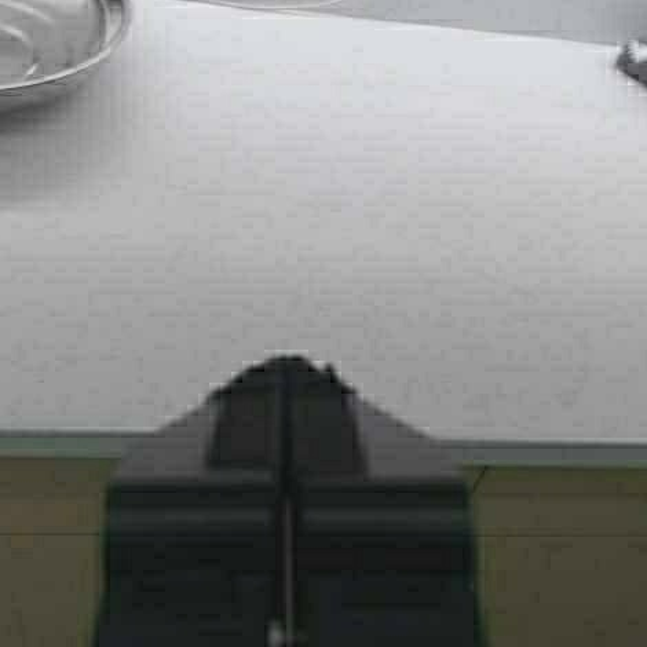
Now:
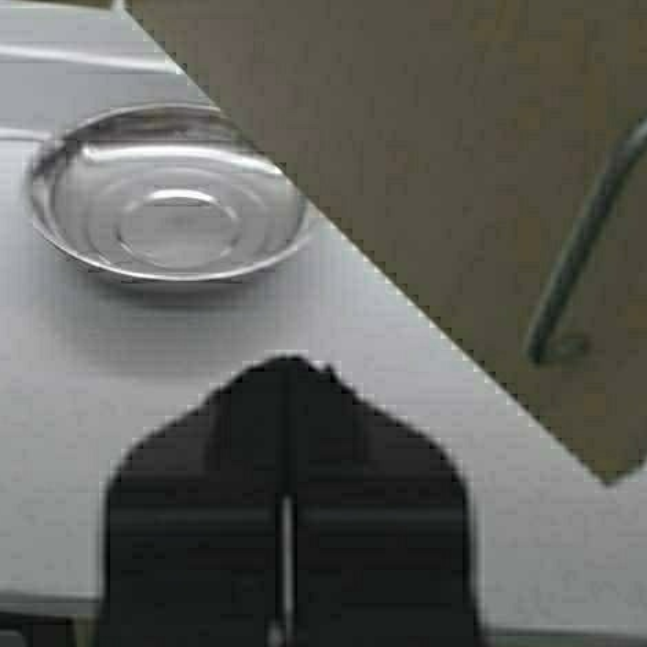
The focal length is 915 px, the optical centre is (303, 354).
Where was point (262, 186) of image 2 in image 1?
[58, 5]
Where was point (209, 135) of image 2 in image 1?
out of view
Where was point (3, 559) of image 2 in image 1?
out of view
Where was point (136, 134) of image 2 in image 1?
out of view
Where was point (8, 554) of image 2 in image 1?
out of view
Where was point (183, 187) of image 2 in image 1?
out of view
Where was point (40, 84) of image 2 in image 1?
out of view
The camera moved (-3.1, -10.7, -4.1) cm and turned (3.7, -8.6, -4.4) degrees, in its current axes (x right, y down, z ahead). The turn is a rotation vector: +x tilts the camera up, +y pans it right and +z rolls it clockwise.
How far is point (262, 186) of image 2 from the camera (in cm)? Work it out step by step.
In image 1: (58, 5)
Lens distortion: small
With the camera's turn undone = (58, 5) rotated by (-3.7, 8.6, 4.4) degrees = (228, 67)
Shift in y = 67 − 186 = -119 px
Pixels from centre = 67 − 354 = -287 px
Depth = (focal length × move down − pixels from centre × move ahead) / shift = (915 × (-10.7) − (-287) × (-4.1)) / (-119) = (-9790.5 − 1176.7) / (-119) = -10967.2 / (-119) = 92.2 cm
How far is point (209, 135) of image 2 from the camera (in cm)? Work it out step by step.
In image 1: out of view, so can't triangulate
Depth by eye ≈ 94.3 cm
